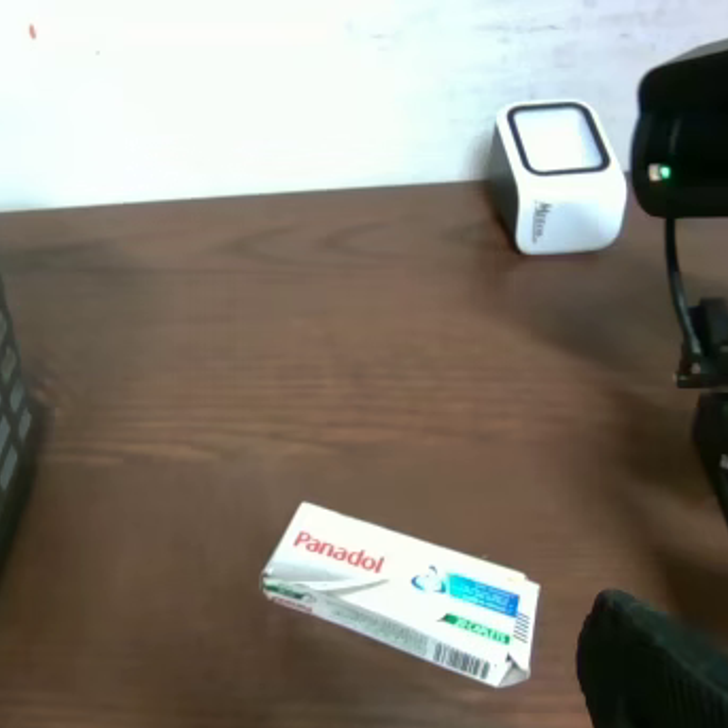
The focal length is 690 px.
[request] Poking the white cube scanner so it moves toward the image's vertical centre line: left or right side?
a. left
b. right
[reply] b.
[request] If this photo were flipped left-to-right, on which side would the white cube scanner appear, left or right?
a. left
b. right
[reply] a.
